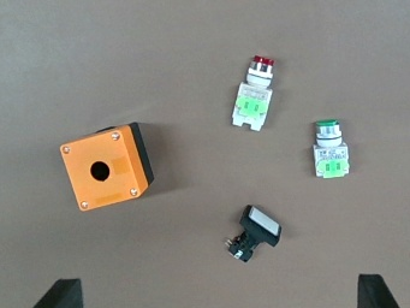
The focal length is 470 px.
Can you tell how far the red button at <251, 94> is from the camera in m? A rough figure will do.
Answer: 0.52 metres
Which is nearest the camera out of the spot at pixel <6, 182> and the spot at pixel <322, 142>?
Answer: the spot at pixel <322, 142>
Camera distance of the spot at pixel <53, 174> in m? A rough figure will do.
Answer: 0.60 metres
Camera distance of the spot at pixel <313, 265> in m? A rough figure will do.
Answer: 0.58 metres
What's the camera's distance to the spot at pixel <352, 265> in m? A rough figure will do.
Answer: 0.57 metres
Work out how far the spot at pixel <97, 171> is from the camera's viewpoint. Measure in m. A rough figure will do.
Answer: 0.53 metres
